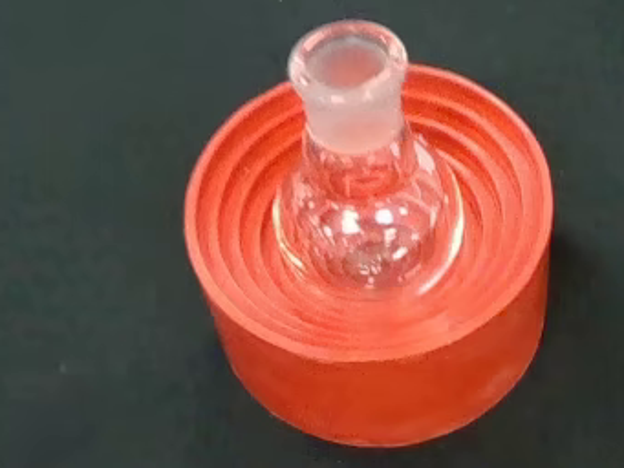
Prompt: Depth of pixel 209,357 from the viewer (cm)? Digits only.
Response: 32.4

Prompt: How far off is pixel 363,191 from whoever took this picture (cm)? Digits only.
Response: 27.4

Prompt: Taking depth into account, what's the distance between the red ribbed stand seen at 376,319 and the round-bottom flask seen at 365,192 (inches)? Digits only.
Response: 1.3

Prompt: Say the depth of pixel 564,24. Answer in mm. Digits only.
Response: 383

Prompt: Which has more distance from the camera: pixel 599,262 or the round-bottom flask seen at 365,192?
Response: pixel 599,262

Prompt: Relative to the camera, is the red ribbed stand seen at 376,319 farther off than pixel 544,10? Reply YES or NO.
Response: NO

